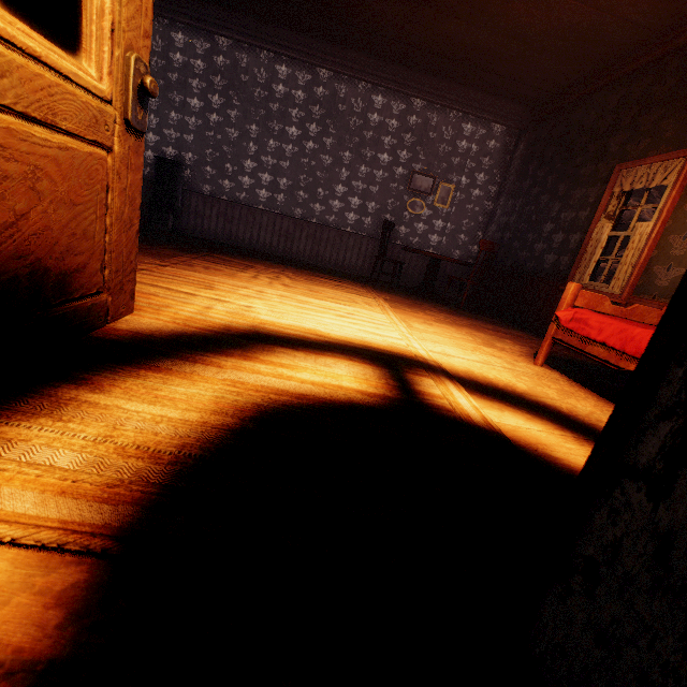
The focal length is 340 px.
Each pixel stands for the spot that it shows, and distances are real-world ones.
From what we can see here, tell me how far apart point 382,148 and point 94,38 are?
7113 millimetres

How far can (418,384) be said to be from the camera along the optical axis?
1.93m

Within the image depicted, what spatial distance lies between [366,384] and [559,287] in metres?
4.63

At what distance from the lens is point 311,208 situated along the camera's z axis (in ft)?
25.2

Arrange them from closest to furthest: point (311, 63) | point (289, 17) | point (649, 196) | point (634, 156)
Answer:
point (634, 156) → point (289, 17) → point (311, 63) → point (649, 196)

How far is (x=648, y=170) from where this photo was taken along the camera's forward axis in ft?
13.5

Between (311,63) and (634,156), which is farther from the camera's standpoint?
(311,63)

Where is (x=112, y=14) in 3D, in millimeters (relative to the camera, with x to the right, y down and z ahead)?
(-854, -1215, 1269)

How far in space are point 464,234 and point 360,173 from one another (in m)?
2.78

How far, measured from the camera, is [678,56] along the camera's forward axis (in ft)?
13.5

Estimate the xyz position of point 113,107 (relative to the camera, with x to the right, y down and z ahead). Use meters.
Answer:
(-0.94, -0.96, 1.40)

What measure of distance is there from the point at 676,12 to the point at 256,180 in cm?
669

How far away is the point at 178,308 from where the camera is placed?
216 centimetres

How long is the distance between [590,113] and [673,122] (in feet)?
5.69

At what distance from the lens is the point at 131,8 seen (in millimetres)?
1368

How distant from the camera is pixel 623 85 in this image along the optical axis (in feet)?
16.0

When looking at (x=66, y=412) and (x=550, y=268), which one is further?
(x=550, y=268)

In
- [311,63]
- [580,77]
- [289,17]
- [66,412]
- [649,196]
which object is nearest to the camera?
[66,412]

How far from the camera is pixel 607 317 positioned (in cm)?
287

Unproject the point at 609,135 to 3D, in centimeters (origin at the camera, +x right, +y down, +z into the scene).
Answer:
(381, -298, 492)

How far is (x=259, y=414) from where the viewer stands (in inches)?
49.6

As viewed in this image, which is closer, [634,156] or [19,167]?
[19,167]

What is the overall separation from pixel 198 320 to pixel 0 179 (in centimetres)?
112
